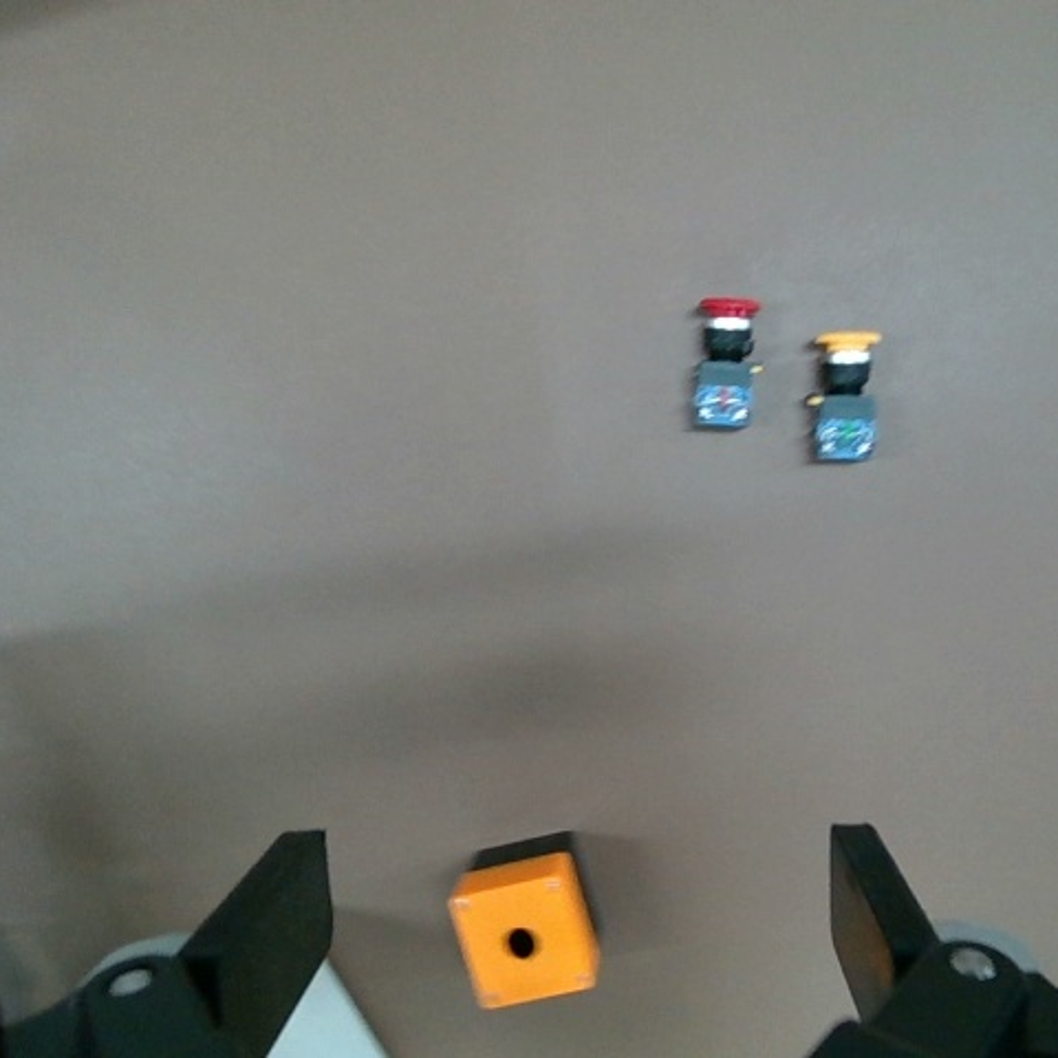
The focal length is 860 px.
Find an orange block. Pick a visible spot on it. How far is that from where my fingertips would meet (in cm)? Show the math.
Where the fingertips would meet: pixel (579, 843), depth ~ 16.4 cm
Orange block: pixel (521, 913), depth ~ 52.8 cm
Ahead = object depth - fingertip depth = 52.8 - 16.4 = 36.4 cm
Right of the fingertips ~ -6.0 cm
Down from the fingertips ~ 17.7 cm
Straight-line distance = sqrt(ahead**2 + right**2 + down**2) = sqrt(36.4**2 + (-6.0)**2 + 17.7**2) = 40.9 cm
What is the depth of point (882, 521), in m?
0.547
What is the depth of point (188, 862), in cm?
60.8
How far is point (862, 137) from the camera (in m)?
0.519
